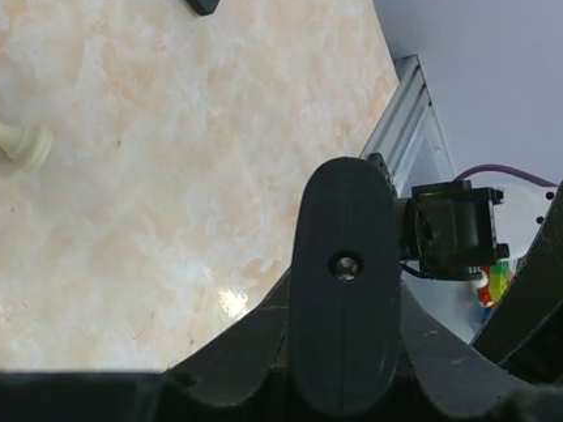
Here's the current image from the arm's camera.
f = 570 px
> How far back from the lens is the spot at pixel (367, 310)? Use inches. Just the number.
3
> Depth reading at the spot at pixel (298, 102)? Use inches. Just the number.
20
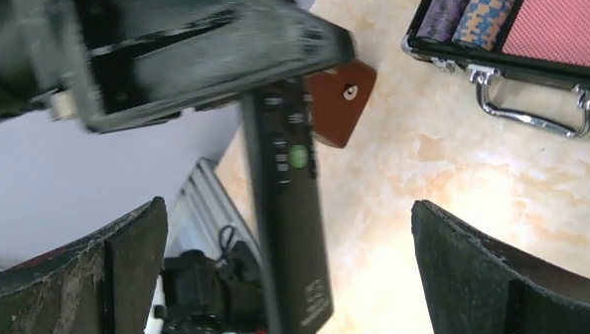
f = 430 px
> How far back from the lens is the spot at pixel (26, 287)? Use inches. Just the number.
3
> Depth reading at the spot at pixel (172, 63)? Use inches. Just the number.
6
